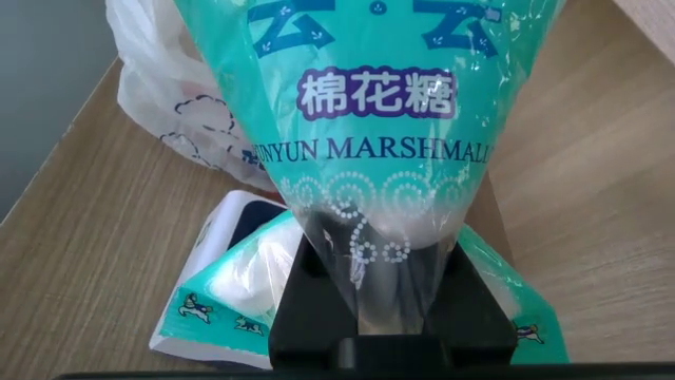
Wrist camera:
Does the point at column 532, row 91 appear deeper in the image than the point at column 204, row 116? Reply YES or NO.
YES.

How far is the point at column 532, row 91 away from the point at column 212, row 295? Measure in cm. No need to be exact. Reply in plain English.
From the point at column 532, row 91 to the point at column 212, row 295 it is 54cm.

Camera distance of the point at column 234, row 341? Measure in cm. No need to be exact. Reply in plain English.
The camera depth at the point at column 234, row 341 is 11cm.

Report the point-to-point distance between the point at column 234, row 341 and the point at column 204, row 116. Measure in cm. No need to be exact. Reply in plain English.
As the crow flies, the point at column 234, row 341 to the point at column 204, row 116 is 18cm.

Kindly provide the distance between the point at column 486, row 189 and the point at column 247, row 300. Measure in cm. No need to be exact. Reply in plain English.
The distance separating the point at column 486, row 189 and the point at column 247, row 300 is roughly 48cm.

